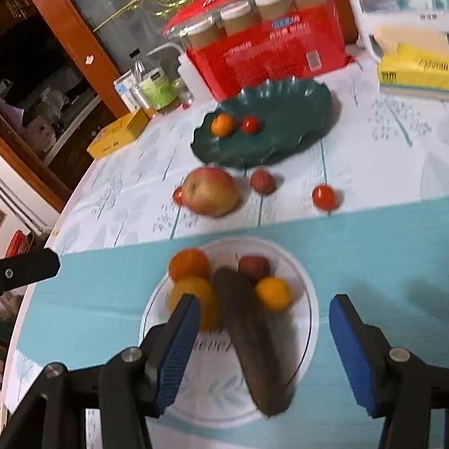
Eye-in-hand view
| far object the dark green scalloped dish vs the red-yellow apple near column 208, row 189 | dark green scalloped dish |
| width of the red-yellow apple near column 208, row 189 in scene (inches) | 3 |
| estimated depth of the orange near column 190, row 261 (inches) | 11 |
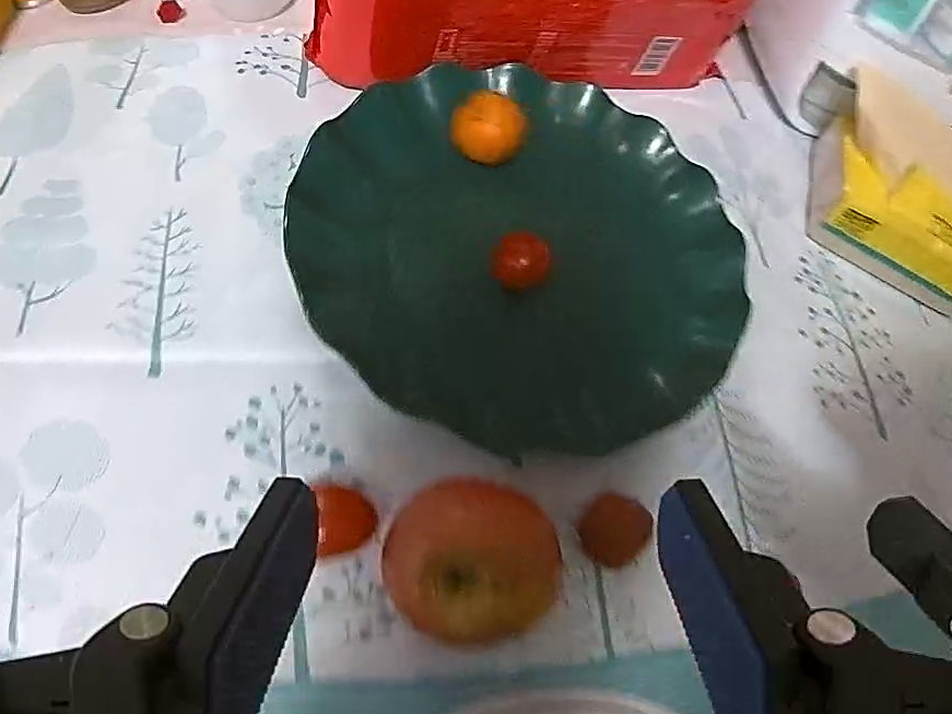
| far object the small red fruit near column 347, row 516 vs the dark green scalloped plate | dark green scalloped plate |
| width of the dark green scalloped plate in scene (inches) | 9 |
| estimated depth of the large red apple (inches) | 9 |
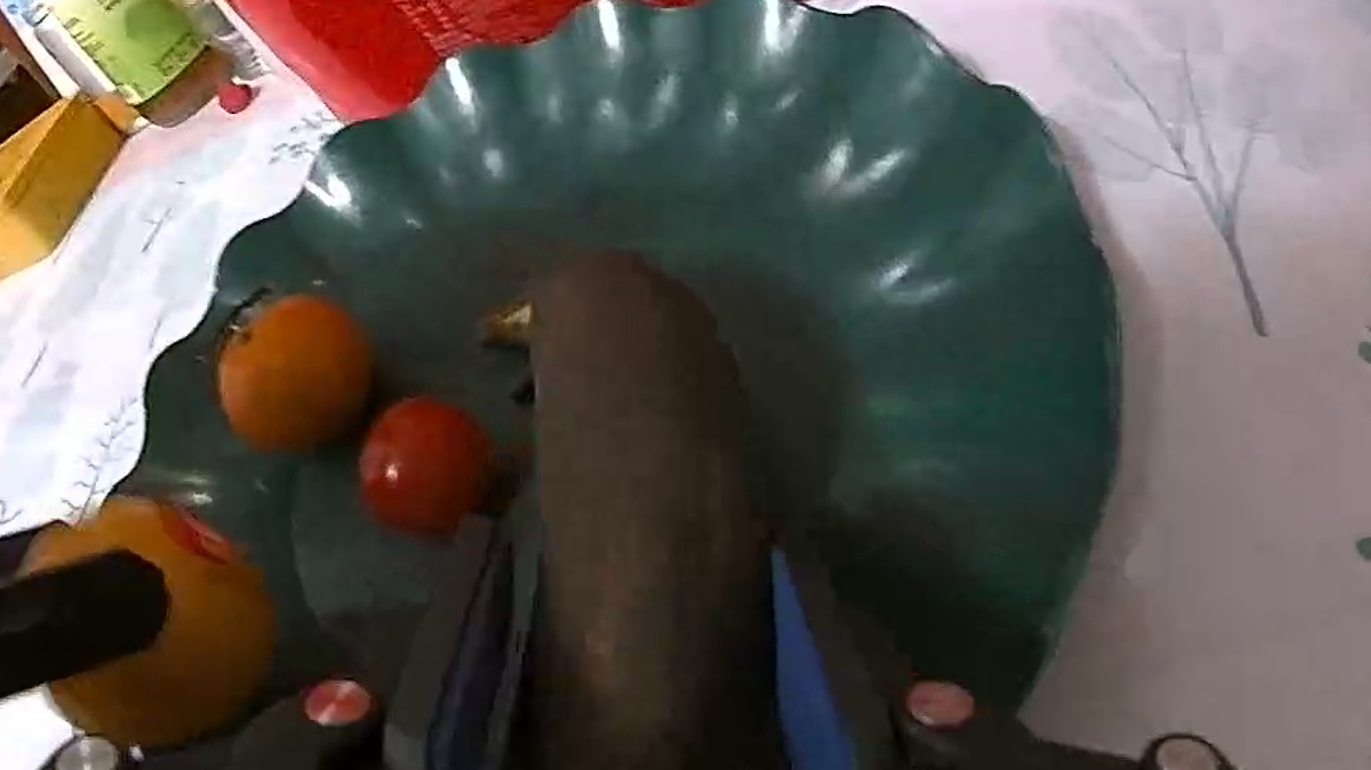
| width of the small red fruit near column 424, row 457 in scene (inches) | 1 |
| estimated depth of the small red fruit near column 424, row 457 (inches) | 6 |
